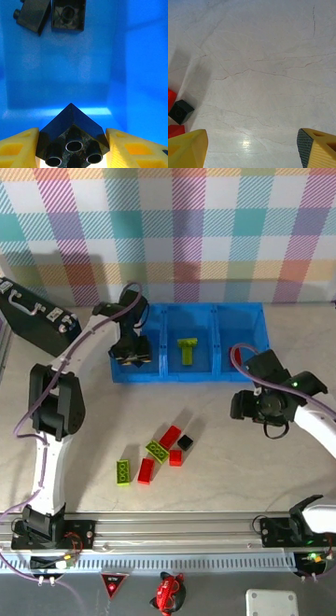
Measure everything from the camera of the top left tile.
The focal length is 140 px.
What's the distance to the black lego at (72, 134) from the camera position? Roughly 75 millimeters.
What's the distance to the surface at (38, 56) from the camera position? Roughly 153 millimeters.
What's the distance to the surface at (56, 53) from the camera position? Roughly 156 millimeters.
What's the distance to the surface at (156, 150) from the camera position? Roughly 65 millimeters.
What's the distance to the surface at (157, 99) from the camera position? Roughly 102 millimeters.
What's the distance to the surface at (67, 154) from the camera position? Roughly 79 millimeters.
